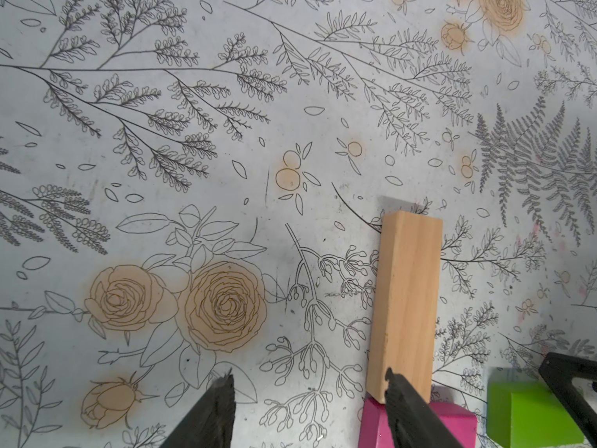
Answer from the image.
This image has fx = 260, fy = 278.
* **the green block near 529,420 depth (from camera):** 6 in
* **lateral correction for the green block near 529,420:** Right 5 in
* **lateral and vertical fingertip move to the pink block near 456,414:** Right 3 in, down 2 in
